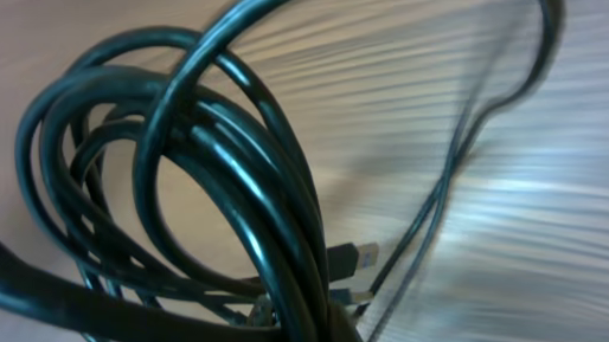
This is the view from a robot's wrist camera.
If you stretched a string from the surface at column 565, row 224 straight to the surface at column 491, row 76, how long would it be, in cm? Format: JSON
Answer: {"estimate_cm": 9.7}
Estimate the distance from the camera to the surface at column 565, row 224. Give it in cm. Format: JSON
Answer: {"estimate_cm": 20.7}
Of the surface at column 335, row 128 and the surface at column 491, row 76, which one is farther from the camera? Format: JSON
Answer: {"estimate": "surface at column 335, row 128"}
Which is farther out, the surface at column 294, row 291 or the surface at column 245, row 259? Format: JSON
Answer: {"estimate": "surface at column 245, row 259"}
